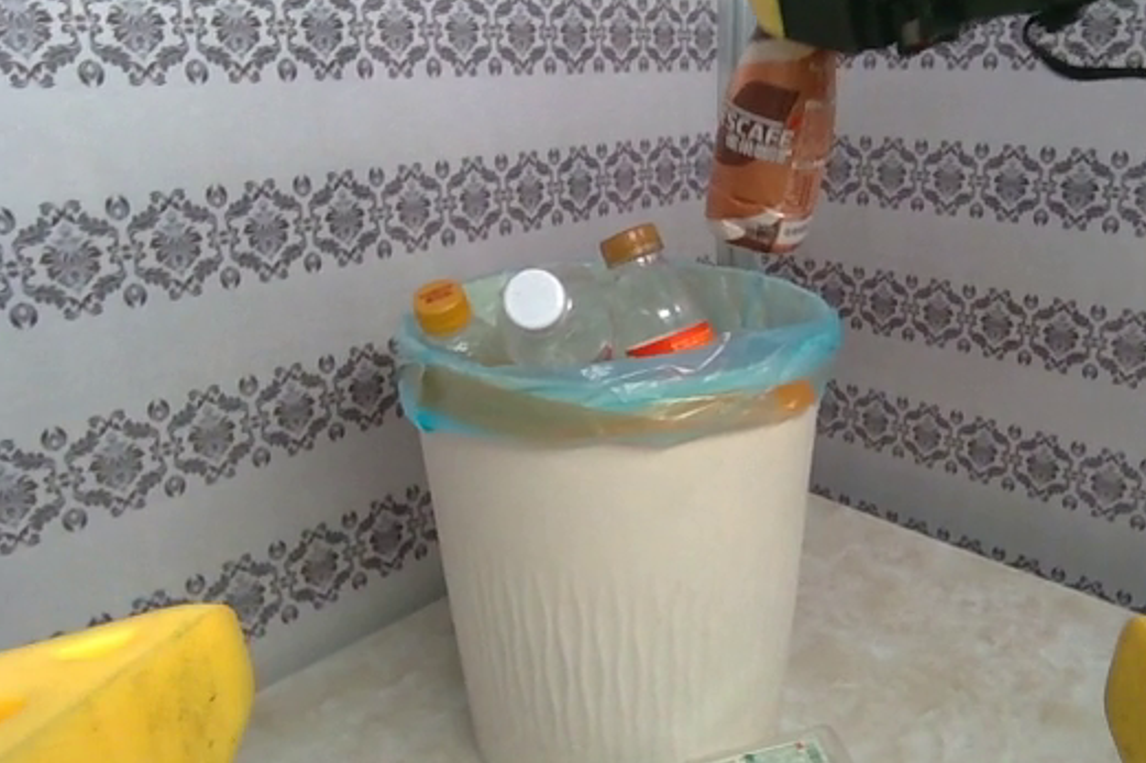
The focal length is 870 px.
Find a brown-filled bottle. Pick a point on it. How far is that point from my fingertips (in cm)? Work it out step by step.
Where the fingertips would meet: at (679, 654), depth ≈ 9.4 cm
Brown-filled bottle: at (775, 144), depth ≈ 41.1 cm
Ahead = object depth - fingertip depth = 41.1 - 9.4 = 31.7 cm
Right of the fingertips ≈ 4.8 cm
Down from the fingertips ≈ -12.7 cm
Distance = √(ahead² + right² + down²) = √(31.7² + 4.8² + (-12.7)²) = 34.5 cm
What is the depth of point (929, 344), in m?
0.876
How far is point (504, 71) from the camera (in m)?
0.727
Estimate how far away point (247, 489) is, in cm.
62.5
